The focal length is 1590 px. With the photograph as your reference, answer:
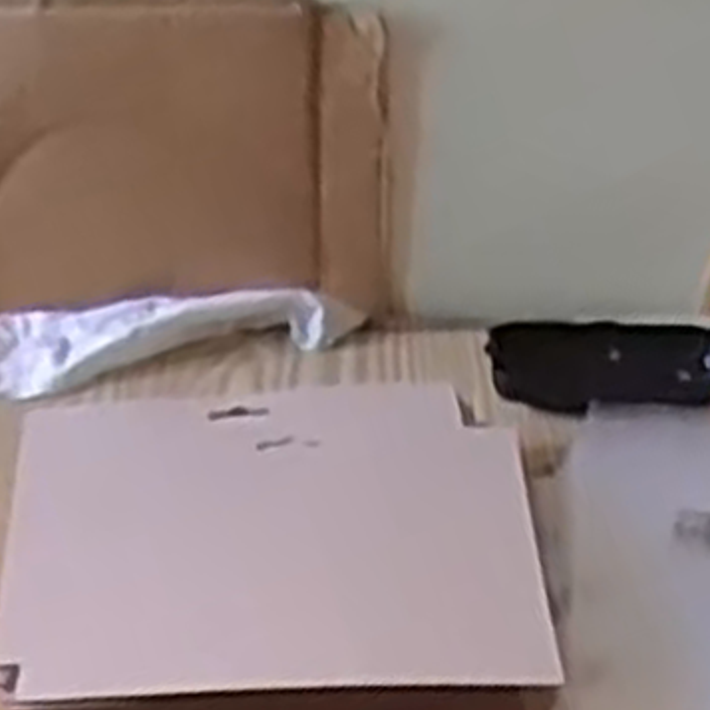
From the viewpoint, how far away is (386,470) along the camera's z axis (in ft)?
2.20

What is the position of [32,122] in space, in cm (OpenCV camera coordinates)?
(-16.3, -11.7, 80.2)

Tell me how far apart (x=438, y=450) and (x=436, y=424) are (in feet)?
0.06

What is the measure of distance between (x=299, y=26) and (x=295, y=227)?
109mm

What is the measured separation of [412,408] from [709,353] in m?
0.17

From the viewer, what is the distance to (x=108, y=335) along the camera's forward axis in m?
0.82

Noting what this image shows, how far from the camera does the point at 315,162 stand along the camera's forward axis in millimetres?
816

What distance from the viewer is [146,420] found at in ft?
2.26

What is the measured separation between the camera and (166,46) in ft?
2.56

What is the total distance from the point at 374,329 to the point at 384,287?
0.081 feet

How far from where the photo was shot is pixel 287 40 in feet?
2.56

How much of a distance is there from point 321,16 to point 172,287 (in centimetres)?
16.6

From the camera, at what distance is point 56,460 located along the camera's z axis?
0.67 metres

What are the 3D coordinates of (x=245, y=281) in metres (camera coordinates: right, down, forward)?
(-0.059, -0.039, 0.849)

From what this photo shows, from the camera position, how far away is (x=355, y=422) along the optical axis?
0.69m

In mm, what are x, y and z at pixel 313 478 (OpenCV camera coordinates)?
(-18, 52, 666)

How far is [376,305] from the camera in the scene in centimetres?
85.6
